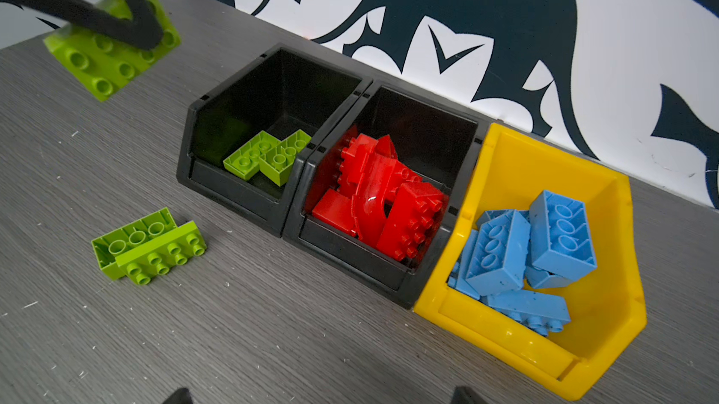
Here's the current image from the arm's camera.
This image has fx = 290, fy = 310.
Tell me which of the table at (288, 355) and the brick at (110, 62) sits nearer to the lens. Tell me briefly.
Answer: The brick is the nearer one.
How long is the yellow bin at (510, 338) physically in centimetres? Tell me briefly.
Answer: Around 17.9 cm long.
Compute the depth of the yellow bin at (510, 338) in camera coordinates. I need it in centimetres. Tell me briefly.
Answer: The yellow bin at (510, 338) sits about 19.8 cm away.
